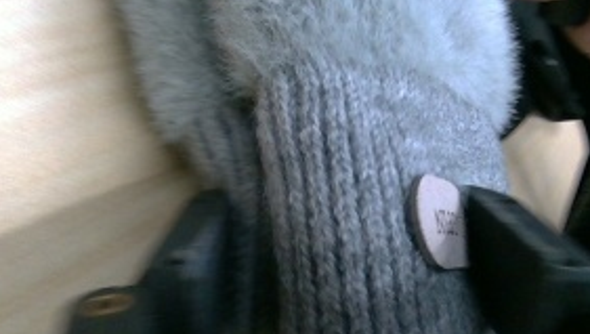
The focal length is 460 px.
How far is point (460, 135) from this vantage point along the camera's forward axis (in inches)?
4.59

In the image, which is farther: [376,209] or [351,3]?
[351,3]

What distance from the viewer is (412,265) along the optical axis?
81 millimetres

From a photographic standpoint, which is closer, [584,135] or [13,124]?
[13,124]

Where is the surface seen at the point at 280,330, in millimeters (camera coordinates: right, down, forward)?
(-3, 31, 85)

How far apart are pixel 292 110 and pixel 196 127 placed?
29 mm

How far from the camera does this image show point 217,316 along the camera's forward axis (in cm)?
8.1

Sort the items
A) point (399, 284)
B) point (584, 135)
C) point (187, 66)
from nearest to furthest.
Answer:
point (399, 284) < point (187, 66) < point (584, 135)

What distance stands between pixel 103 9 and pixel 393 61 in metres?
0.075

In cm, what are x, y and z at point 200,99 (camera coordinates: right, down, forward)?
(-2.1, -1.5, 10.2)

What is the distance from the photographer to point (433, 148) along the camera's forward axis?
9.4cm

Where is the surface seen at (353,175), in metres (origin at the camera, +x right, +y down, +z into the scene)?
(0.011, 0.002, 0.083)

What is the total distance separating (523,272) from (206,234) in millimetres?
53

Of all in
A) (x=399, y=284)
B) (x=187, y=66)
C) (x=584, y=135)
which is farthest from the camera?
(x=584, y=135)

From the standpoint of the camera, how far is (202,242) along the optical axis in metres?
0.075

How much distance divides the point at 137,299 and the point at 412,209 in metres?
0.049

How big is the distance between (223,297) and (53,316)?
37 mm

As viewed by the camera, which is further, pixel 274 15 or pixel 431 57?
pixel 431 57

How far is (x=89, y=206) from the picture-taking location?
103mm

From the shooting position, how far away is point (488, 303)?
8.3cm

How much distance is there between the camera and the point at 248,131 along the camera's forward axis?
9.8 centimetres

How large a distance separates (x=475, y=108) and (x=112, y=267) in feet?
0.339

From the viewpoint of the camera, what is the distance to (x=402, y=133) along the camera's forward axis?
0.294 feet
